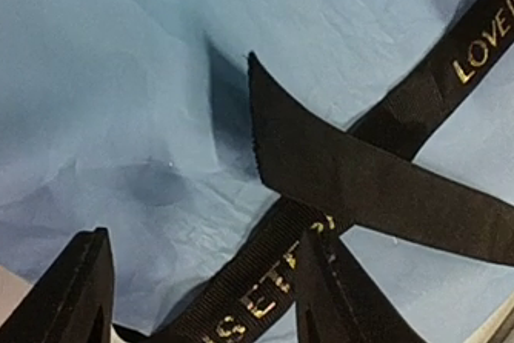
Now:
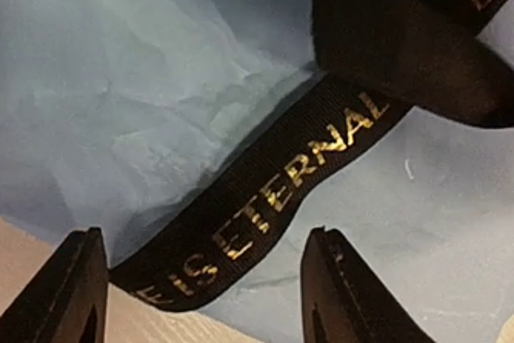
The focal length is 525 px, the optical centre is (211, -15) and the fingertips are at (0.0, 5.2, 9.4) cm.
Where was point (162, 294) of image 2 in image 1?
out of view
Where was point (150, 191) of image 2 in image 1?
[181, 259]
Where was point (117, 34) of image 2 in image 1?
[155, 107]
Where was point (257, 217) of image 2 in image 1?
[280, 280]
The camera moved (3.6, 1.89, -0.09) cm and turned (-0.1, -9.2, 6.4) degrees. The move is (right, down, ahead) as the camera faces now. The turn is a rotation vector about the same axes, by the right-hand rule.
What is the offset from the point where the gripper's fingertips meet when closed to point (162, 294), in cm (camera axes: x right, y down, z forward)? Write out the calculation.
Same point in image 1: out of view, so can't triangulate
Depth by eye ≈ 11.8 cm
Right of the camera ≈ -1.3 cm
Down from the camera ≈ 7.9 cm
Offset = (right, down, depth) − fingertips = (-1.3, 7.9, 11.8) − (0.0, 5.2, 9.4) = (-1.3, 2.7, 2.4) cm
Would closing now pinch that exact spot? no
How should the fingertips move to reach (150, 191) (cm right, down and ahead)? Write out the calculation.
Same point in image 1: (181, 259)
Lens distortion: significant, but it mostly cancels in the depth
Corrected for the turn = (181, 259) rotated by (0.1, 9.2, -6.4) degrees = (296, 257)
Shift in x = 296 − 150 = 146 px
Pixels from centre = 296 − 211 = 85 px
Depth = (focal length × move right − pixels from centre × move ahead) / shift = (525 × 3.6 − 85 × (-0.09)) / 146 = (1890 − (-7.65)) / 146 = 1897.65 / 146 = 13.0 cm
Right of the camera ≈ -1.6 cm
Down from the camera ≈ 5.4 cm
Offset = (right, down, depth) − fingertips = (-1.6, 5.4, 13.0) − (0.0, 5.2, 9.4) = (-1.6, 0.2, 3.6) cm
Would closing now pinch that exact spot? no
